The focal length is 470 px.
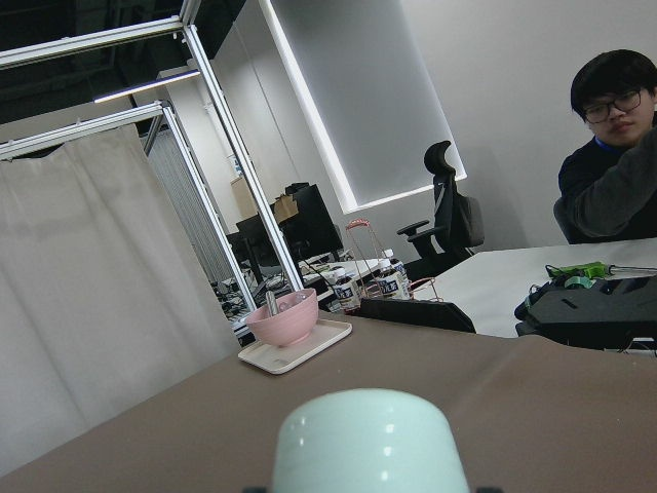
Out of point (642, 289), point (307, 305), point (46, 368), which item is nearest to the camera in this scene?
point (642, 289)

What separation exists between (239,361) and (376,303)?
40.4 cm

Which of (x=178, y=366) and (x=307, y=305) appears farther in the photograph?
(x=178, y=366)

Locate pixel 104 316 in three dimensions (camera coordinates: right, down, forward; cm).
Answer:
(-82.9, 26.4, 174.4)

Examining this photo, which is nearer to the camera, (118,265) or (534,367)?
(534,367)

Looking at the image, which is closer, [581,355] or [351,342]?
[581,355]

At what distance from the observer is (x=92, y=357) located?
171.2 centimetres

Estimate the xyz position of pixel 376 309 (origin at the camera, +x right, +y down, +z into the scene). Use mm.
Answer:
(109, 152, 1116)

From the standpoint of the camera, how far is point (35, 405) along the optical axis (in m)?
1.62

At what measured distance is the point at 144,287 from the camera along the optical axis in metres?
1.82

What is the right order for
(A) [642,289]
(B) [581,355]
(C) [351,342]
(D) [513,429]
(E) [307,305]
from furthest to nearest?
(E) [307,305], (C) [351,342], (A) [642,289], (B) [581,355], (D) [513,429]

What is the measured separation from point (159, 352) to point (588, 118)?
1.63 meters

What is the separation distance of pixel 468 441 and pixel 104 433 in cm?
90.5

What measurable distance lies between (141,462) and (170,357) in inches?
39.41

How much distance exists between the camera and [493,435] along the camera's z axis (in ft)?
1.75

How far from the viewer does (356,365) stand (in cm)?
89.9

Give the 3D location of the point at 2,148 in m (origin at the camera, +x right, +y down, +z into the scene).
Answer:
(-1.170, -0.345, 1.690)

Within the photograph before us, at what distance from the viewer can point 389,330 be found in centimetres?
100.9

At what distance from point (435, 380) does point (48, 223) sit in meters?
1.56

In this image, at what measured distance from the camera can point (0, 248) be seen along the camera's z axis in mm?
1615

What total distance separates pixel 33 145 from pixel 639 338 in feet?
6.30

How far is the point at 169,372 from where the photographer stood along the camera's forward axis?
1.81m

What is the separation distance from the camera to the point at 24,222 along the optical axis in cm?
166.9
